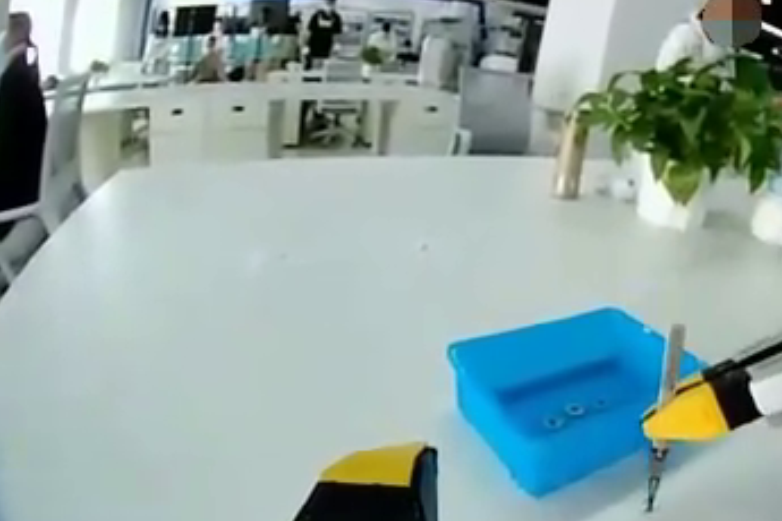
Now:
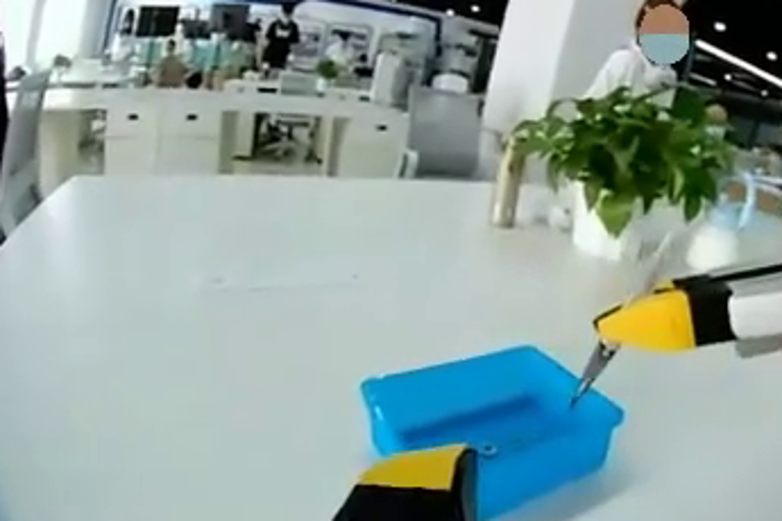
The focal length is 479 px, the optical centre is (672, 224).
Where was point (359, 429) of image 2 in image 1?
[441, 392]
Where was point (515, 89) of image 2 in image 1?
[564, 67]
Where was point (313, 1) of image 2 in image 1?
out of view
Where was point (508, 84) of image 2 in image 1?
[557, 63]
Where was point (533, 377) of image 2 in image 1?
[618, 338]
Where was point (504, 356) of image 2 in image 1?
[588, 318]
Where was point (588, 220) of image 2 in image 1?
[653, 191]
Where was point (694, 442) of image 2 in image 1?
hidden
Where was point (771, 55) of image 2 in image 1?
out of view
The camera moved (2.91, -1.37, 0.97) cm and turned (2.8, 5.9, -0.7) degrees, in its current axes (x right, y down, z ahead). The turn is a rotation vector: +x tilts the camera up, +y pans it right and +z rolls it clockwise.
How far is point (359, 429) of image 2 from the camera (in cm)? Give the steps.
In image 1: (441, 392)
Lens distortion: too large to triangulate
Estimated depth: about 29.4 cm
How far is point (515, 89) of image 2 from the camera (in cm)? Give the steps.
In image 1: (564, 67)
Lens distortion: too large to triangulate
Estimated depth: about 328.3 cm
